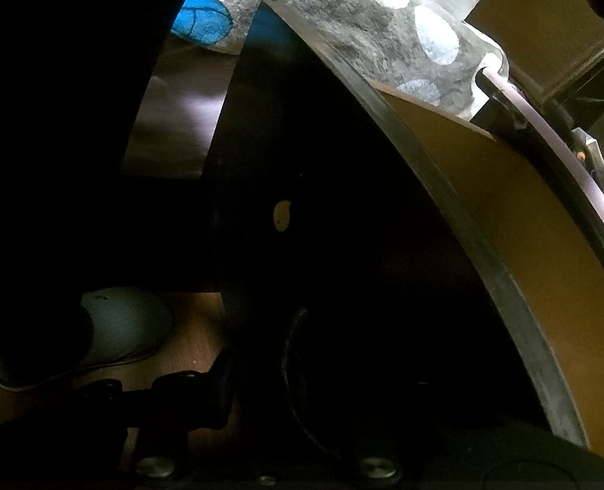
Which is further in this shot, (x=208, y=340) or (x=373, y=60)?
(x=208, y=340)

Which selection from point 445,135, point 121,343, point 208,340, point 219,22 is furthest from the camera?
point 208,340

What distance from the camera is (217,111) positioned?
1.072 ft

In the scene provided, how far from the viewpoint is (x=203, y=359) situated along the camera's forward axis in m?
0.499

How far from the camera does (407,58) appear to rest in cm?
37.0

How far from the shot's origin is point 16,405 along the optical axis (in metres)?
0.321

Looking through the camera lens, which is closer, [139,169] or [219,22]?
[219,22]

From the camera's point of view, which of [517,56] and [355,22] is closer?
[355,22]

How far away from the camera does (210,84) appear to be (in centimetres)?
30.8

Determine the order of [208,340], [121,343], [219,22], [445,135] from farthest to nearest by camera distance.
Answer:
[208,340] → [121,343] → [445,135] → [219,22]

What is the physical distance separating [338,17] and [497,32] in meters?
0.387

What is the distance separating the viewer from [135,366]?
0.437 meters

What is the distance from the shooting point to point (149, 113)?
11.69 inches

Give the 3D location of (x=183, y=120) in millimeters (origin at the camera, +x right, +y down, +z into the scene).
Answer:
(-106, -116, 317)

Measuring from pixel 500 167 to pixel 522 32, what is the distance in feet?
1.078

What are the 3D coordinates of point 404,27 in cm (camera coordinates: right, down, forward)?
(11.5, -23.5, 34.4)

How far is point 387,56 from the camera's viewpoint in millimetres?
360

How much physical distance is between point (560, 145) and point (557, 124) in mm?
288

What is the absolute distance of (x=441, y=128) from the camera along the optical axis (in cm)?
31.2

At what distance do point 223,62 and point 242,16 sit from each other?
47mm

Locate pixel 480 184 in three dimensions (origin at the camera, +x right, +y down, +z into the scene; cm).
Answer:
(20.0, -7.0, 38.1)

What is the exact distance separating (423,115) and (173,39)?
8.61 inches

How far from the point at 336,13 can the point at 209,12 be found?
0.406 feet
